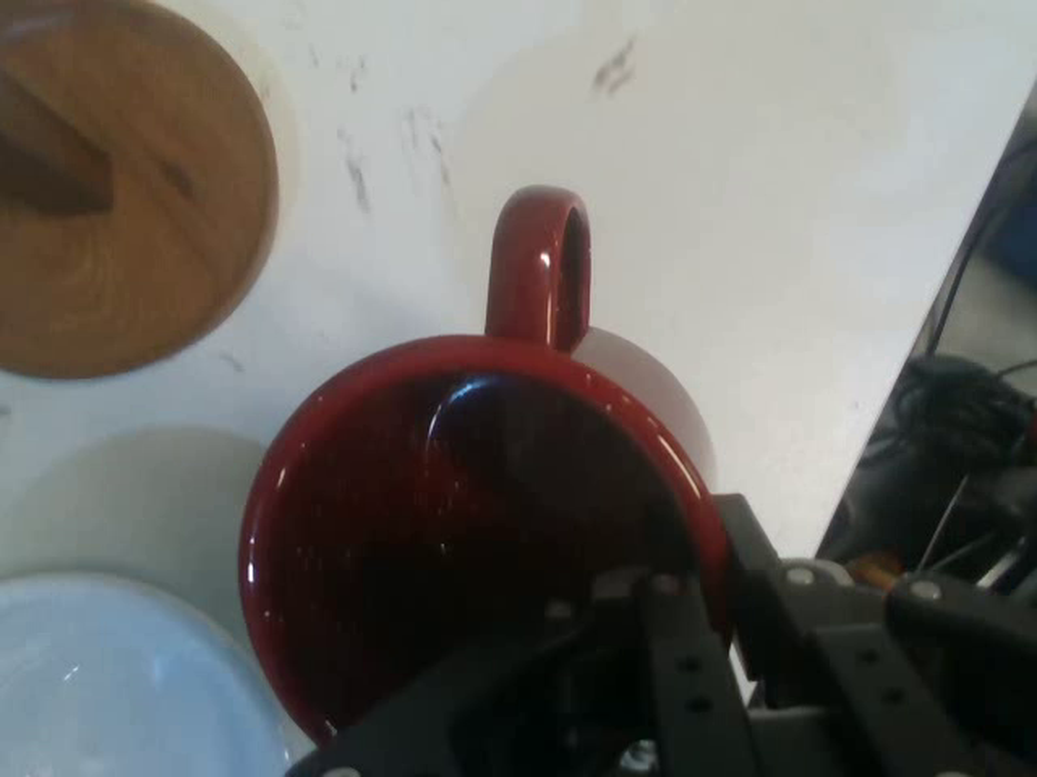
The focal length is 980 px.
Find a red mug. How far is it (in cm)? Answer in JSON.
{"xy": [456, 486], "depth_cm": 23.4}
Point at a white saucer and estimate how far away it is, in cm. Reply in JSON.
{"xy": [123, 683], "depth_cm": 35.8}
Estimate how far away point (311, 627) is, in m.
0.19
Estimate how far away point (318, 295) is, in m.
0.38
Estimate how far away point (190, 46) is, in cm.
37.2
